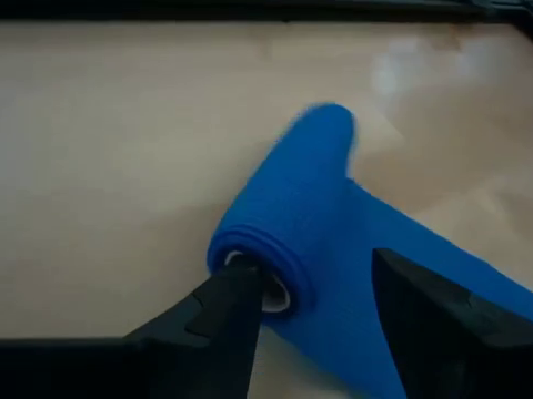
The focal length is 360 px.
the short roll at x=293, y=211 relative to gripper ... left by 7mm, then up by 14mm, then forward by 10mm
